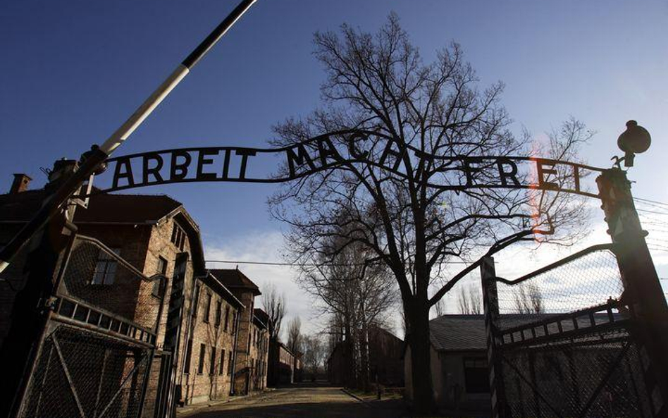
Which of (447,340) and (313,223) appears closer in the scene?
(313,223)

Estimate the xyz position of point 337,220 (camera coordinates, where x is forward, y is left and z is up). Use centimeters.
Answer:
(1571, -15, -47)

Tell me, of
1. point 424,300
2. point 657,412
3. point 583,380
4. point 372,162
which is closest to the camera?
point 657,412

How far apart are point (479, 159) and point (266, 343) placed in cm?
5011

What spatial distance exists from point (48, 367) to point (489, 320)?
5.79 meters

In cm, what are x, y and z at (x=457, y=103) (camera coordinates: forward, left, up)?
(1608, -494, 420)

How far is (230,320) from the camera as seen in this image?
31656 millimetres

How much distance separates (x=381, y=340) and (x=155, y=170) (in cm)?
4891

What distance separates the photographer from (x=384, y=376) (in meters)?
49.7

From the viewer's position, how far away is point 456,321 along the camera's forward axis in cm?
3030

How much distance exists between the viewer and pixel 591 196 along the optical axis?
19.6 ft

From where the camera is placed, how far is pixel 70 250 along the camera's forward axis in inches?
165

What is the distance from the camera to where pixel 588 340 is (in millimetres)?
4383

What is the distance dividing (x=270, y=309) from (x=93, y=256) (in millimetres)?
49401

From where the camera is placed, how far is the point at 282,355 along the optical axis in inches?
2744

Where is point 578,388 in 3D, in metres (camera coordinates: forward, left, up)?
(4.89, -2.97, -2.18)

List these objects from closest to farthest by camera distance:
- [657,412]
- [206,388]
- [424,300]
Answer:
[657,412] < [424,300] < [206,388]

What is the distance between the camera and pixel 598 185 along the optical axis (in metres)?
5.48

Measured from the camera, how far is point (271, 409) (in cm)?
1894

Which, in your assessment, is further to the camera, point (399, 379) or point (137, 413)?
point (399, 379)

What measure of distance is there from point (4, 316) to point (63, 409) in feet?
43.7

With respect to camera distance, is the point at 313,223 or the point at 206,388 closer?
the point at 313,223

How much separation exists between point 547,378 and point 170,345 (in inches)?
228
